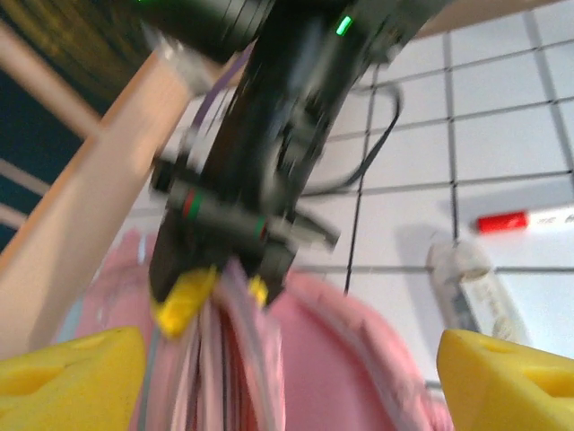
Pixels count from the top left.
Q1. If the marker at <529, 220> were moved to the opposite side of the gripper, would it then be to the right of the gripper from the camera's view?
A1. No.

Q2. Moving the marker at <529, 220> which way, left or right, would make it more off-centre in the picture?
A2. Right.

